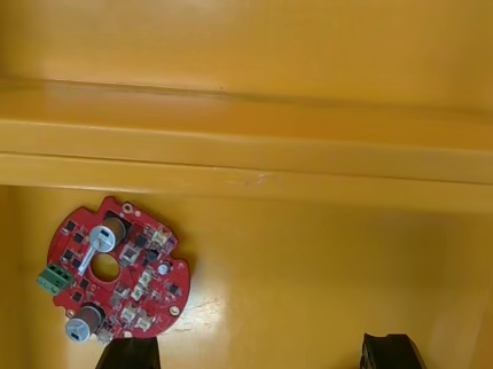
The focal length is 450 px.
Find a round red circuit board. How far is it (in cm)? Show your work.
Location: (140, 298)
Edges: (59, 229), (178, 315)
Span in the image = sqrt((178 - 59)^2 + (315 - 229)^2) = 147 px
Actual span ≈ 8.9 cm
Distance from the camera = focal length * actual span / span in the image = 450 * 8.9 / 147 = 27.2 cm
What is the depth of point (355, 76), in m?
0.249
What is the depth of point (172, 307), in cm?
27.2
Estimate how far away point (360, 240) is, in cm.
27.7
